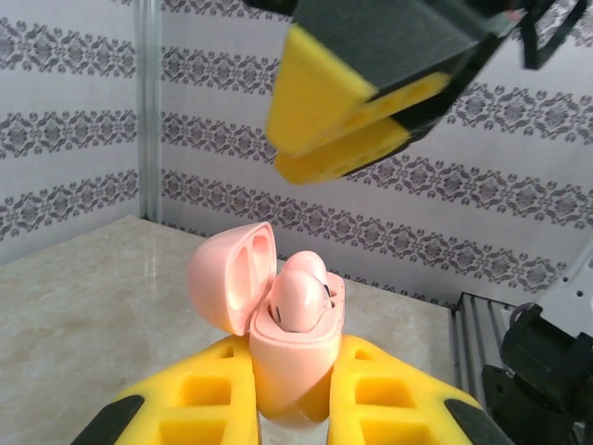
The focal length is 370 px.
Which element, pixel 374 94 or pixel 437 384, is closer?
pixel 437 384

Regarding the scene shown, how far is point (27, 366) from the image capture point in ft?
1.348

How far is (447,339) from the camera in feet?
1.821

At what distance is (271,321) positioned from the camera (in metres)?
0.079

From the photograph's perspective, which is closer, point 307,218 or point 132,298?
point 132,298

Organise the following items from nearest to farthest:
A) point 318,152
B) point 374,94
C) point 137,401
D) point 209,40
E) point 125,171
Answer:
point 137,401 → point 374,94 → point 318,152 → point 209,40 → point 125,171

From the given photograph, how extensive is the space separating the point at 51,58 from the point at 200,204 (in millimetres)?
392

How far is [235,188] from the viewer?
2.664 feet

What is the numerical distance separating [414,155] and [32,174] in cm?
67.0

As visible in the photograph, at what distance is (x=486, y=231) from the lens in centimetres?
64.9

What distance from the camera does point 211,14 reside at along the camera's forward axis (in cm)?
71.1

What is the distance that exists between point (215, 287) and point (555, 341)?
386 mm

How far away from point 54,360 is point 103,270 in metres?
0.213

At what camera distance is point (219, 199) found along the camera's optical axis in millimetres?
837

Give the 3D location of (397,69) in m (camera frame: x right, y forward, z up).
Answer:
(0.032, 0.109, 0.047)

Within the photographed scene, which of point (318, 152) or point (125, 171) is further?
point (125, 171)

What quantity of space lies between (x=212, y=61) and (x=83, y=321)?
1.775ft

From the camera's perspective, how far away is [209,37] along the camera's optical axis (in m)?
0.727

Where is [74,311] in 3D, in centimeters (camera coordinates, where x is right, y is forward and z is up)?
(-30.4, 50.9, -12.2)

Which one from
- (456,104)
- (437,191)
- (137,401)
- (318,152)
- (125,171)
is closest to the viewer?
(137,401)

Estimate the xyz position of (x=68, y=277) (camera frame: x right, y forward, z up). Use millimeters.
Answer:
(-358, 582, -84)

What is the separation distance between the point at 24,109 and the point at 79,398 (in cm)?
47.2

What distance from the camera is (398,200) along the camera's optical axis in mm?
690
